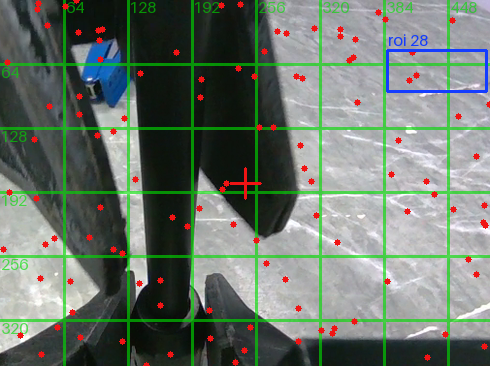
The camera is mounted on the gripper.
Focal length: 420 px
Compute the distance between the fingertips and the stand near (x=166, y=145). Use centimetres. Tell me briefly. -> Close to 8.0 centimeters.
